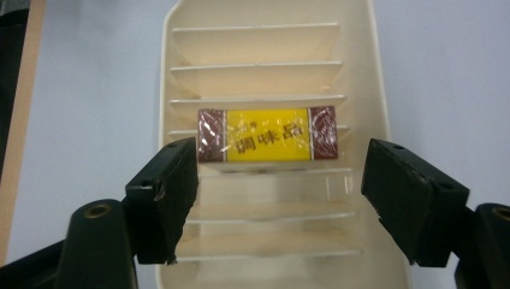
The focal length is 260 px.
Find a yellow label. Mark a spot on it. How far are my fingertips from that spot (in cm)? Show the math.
Where the fingertips would meet: pixel (275, 159), depth ≈ 11.2 cm
Yellow label: pixel (268, 134), depth ≈ 10.9 cm
Ahead = object depth − fingertip depth = 10.9 − 11.2 = -0.3 cm
Right of the fingertips ≈ -0.3 cm
Down from the fingertips ≈ -1.1 cm
Straight-line distance = √(ahead² + right² + down²) = √((-0.3)² + (-0.3)² + (-1.1)²) = 1.2 cm
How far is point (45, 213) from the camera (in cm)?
22.7
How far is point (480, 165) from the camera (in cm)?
23.7
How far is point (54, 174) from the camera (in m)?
0.233
